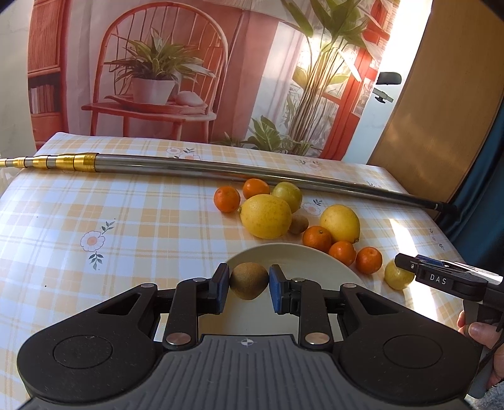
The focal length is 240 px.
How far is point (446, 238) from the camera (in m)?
0.435
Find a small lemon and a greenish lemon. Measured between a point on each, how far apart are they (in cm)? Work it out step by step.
Small lemon: at (398, 277), depth ≈ 26.7 cm
Greenish lemon: at (287, 192), depth ≈ 32.4 cm
Difference in the image plane ≈ 18.9 cm
Depth difference = 32.4 − 26.7 = 5.7 cm
Distance = √(difference in the image plane² + depth difference²) = √(18.9² + 5.7²) = 19.7 cm
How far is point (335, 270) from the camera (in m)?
0.259
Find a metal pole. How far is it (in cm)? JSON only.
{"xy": [220, 172], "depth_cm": 35.6}
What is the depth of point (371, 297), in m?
0.082
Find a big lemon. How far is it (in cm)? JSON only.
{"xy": [265, 220], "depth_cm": 26.9}
